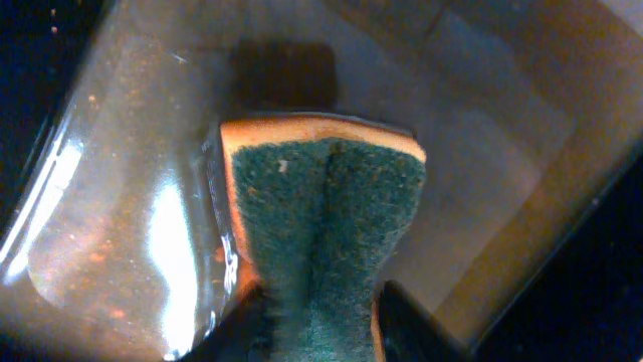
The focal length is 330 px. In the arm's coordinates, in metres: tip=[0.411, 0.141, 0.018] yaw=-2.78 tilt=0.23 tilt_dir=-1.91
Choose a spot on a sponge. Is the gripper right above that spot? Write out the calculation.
Sponge: pixel (349, 224)
Going straight down, the gripper lands at: (320, 296)
Offset right in the image: about 0.005 m
Offset up in the image: about 0.026 m
Image right, in the arm's axes = (cos(yaw), sin(yaw)) = (cos(-2.78), sin(-2.78)) = (-0.935, -0.354)
Image up, in the arm's axes = (-sin(yaw), cos(yaw)) = (0.354, -0.935)
Move = offset right * image right + offset up * image up = 0.005 * (-0.935, -0.354) + 0.026 * (0.354, -0.935) = (0.005, -0.026) m
Target = tip + move = (0.411, 0.141) + (0.005, -0.026) = (0.416, 0.115) m
Length of the move = sqrt(0.005^2 + (-0.026)^2) = 0.026 m
Lined up (within 0.02 m)? 0.026 >= 0.02, so no
